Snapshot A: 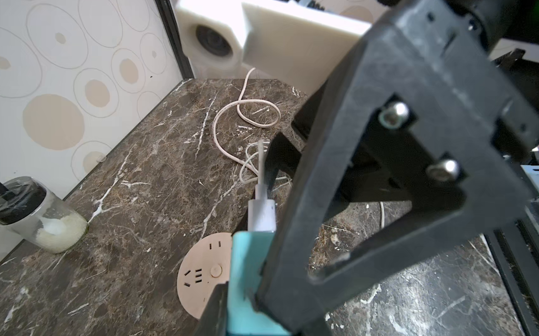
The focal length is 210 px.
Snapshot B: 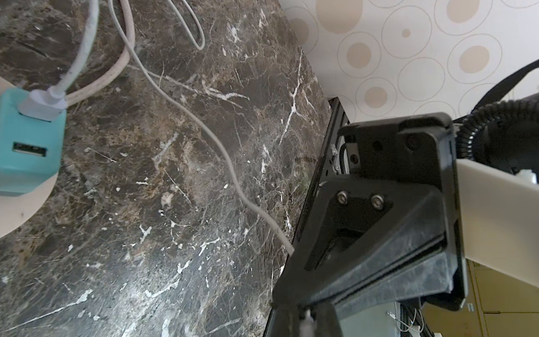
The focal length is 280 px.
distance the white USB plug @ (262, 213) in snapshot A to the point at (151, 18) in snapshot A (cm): 75.2
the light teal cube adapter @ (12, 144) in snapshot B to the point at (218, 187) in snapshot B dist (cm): 20.3
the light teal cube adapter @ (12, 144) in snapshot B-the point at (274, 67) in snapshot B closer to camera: light teal cube adapter @ (12, 144) in snapshot B
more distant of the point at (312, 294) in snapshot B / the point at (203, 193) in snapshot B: point at (203, 193) in snapshot B
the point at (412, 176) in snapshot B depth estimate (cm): 12.8
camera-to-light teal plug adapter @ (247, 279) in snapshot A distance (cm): 7.6
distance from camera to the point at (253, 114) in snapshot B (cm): 42.0
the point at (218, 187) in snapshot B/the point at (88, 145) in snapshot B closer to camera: point at (88, 145) in snapshot B
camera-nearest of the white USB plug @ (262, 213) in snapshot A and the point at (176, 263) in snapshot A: white USB plug @ (262, 213) in snapshot A
